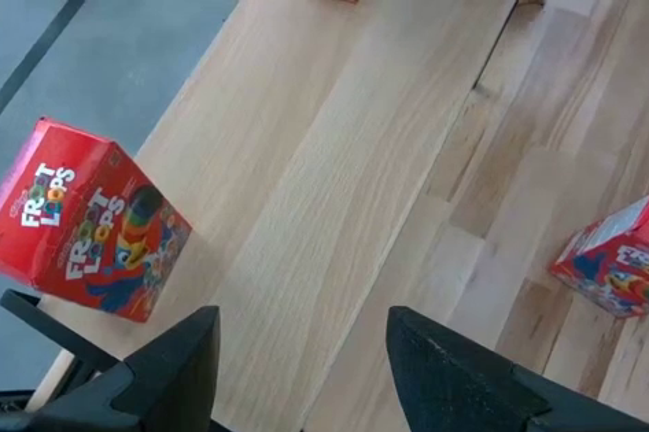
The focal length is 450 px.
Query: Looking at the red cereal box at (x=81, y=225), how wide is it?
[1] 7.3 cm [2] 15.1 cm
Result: 1
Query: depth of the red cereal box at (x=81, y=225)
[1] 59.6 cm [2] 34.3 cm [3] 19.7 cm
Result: 3
